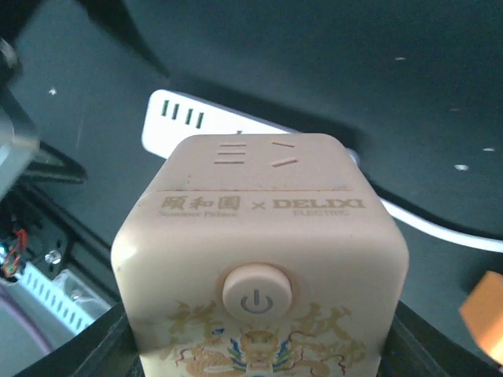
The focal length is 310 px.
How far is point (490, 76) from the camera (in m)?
0.180
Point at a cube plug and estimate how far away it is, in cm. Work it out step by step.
Location: (259, 236)
Opposite edges: (111, 255), (408, 255)
Size in pixels = 408 - 111 = 297 px
Actual size ≈ 5.4 cm
Distance from the camera = focal length × actual size / size in pixels = 310 × 5.4 / 297 = 5.6 cm
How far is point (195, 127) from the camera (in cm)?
22.4
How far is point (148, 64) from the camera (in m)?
0.265
